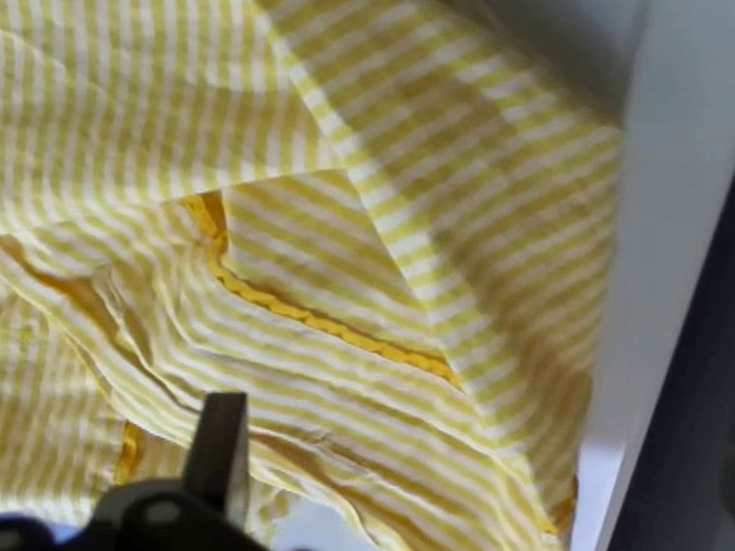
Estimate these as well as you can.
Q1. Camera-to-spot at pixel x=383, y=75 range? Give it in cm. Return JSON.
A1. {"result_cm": 24.6}

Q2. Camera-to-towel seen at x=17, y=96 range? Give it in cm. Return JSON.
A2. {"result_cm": 30.4}

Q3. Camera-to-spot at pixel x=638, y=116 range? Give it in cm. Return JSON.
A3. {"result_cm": 28.5}

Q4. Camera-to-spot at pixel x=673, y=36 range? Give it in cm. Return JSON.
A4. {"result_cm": 27.4}

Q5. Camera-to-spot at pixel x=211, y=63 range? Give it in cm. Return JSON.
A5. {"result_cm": 28.3}

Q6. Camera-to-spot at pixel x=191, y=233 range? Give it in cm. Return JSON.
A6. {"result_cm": 30.7}

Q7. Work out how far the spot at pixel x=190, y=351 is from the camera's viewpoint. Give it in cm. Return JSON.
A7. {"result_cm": 31.0}

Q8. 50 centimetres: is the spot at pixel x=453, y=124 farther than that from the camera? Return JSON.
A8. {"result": false}

